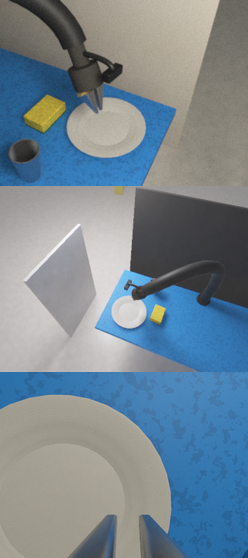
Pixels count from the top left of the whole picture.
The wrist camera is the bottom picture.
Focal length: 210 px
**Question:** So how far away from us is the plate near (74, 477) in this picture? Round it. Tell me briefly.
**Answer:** Approximately 23 cm.

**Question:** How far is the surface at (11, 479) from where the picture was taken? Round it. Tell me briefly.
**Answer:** Roughly 22 cm from the viewpoint.

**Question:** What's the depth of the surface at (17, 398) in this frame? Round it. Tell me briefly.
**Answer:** 23 cm from the camera.

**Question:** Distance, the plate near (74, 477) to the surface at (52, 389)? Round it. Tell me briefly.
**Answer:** 10 cm

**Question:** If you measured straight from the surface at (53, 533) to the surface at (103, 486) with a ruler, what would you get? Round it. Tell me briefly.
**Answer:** 7 cm or so.

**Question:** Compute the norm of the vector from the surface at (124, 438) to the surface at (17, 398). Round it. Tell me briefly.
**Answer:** Looks like 12 cm.

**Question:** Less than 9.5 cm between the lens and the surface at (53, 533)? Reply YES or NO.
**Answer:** NO

